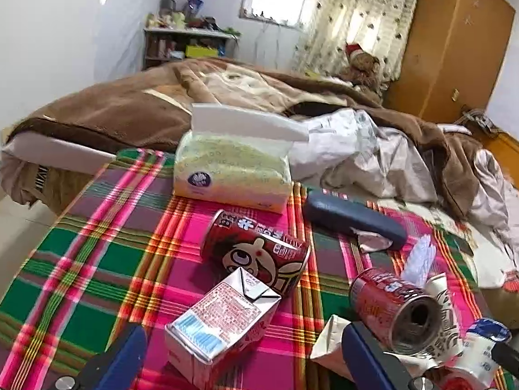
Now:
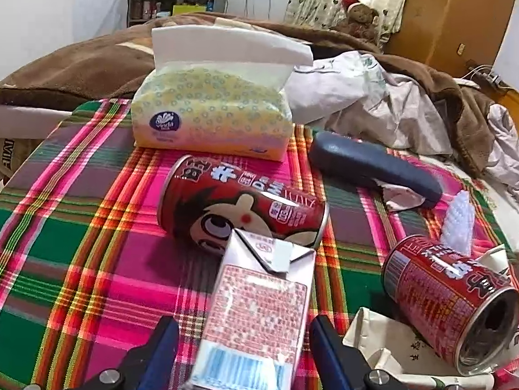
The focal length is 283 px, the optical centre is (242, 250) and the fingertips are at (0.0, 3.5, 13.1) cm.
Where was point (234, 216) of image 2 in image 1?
[252, 251]
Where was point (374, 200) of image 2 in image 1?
[350, 244]
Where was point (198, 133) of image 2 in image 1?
[223, 190]
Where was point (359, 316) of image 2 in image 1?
[331, 320]
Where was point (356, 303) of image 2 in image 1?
[329, 313]
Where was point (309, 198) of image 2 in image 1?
[298, 242]
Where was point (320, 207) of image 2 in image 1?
[304, 248]
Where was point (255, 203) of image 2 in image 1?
[264, 244]
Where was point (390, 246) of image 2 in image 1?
[357, 276]
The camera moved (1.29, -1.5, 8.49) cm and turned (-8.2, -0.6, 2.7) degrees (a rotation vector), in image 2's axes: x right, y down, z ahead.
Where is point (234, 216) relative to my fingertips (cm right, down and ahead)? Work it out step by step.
Same point in image 1: (252, 251)
Lens distortion: small
Without the rotation = (252, 251) rotated by (8.2, 0.6, -2.7) degrees = (254, 210)
Disparity in x = 254 − 234 = 20 px
Pixels from centre = 254 − 242 = 12 px
Depth = (focal length × move right − pixels from centre × move ahead) / disparity = (283 × 1.29 − 12 × 8.49) / 20 = (365.07 − 101.88) / 20 = 263.19 / 20 = 13.2 cm
Right of the camera = (x − centre x) × depth / focal length = (234 − 242) × 13.2 / 283 = -0.4 cm
Down from the camera = (y − centre y) × depth / focal length = (216 − 250) × 13.2 / 283 = -1.6 cm
From the fingertips = (right, down, depth) − fingertips = (-0.4, -1.6, 13.2) − (0.0, 3.5, 13.1) = (-0.4, -5.1, 0.1) cm
Between the fingers? no
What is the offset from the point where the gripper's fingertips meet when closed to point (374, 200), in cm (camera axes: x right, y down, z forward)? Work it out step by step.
Same point in image 1: (350, 244)
Lens distortion: too large to triangulate
Depth ≈ 23.8 cm
Right of the camera ≈ 12.1 cm
Down from the camera ≈ -4.6 cm
From the fingertips = (right, down, depth) − fingertips = (12.1, -4.6, 23.8) − (0.0, 3.5, 13.1) = (12.1, -8.1, 10.7) cm
Between the fingers? no
